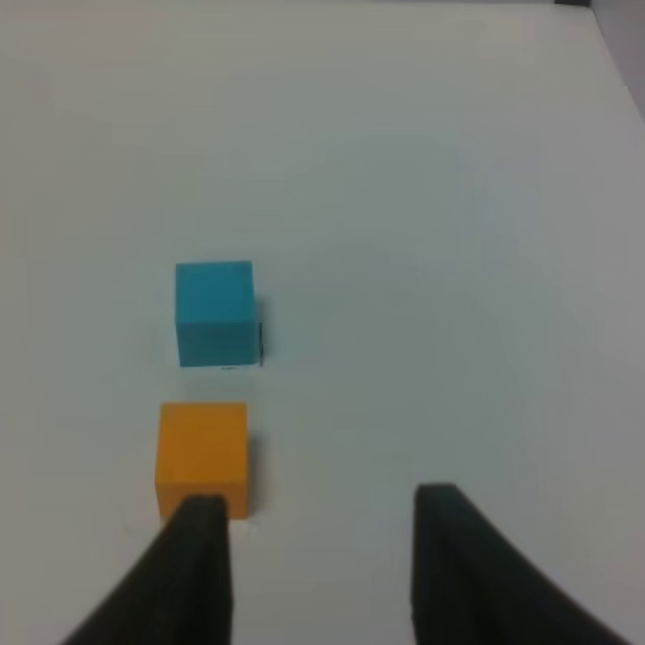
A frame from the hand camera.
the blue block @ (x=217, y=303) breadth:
3.9 cm
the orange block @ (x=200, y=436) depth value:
36.0 cm
